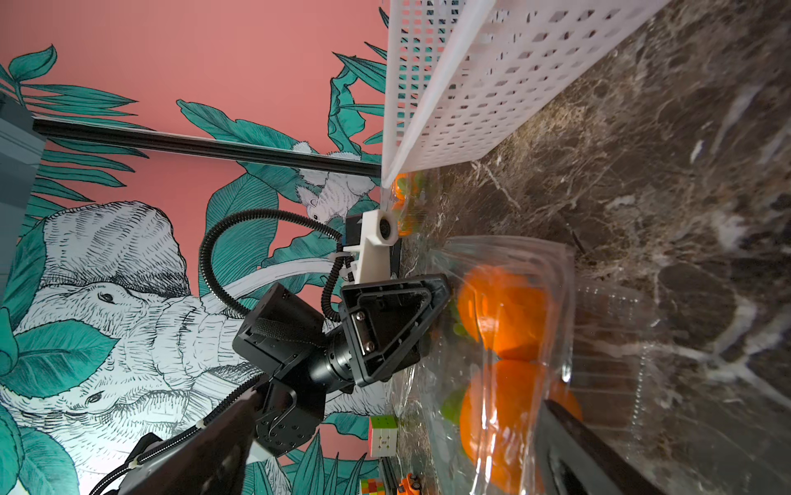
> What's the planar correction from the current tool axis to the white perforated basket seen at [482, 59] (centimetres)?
Right: 4.2 cm / up: 10.7 cm.
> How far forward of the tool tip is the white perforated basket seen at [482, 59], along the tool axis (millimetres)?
95 mm.
